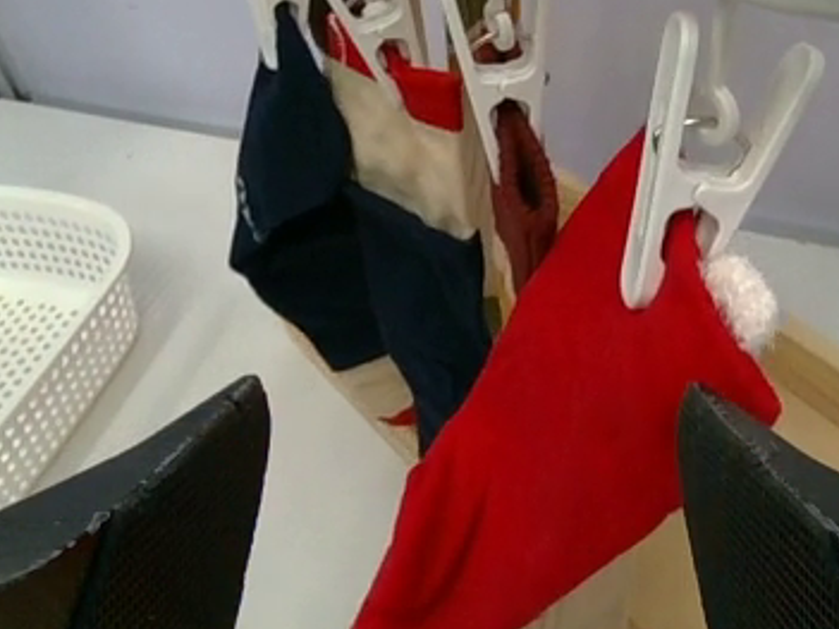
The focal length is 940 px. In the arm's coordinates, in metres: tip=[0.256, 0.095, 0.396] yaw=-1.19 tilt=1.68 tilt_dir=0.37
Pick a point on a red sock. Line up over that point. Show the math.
Red sock: at (558, 457)
Spot straight below the gripper: (506, 598)
Offset right in the image ~ 0.013 m
Offset up in the image ~ 0.016 m
Image right, in the arm's axes = (cos(yaw), sin(yaw)) = (cos(-1.19), sin(-1.19)) = (0.372, -0.928)
Image up, in the arm's axes = (-sin(yaw), cos(yaw)) = (0.928, 0.372)
Move = offset right * image right + offset up * image up = 0.013 * (0.372, -0.928) + 0.016 * (0.928, 0.372) = (0.020, -0.006) m
Goal = tip + move = (0.256, 0.095) + (0.020, -0.006) = (0.276, 0.089) m
Distance to move = sqrt(0.020**2 + (-0.006)**2) = 0.021 m
Lined up already (within 0.02 m)? 0.021 >= 0.02, so no
